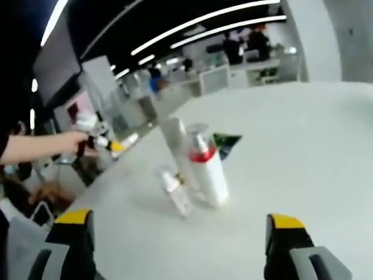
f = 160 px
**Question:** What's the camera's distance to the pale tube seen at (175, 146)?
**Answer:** ~266 mm

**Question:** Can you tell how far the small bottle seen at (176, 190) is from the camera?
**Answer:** ~254 mm

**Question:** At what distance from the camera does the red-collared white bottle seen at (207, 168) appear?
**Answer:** ~235 mm

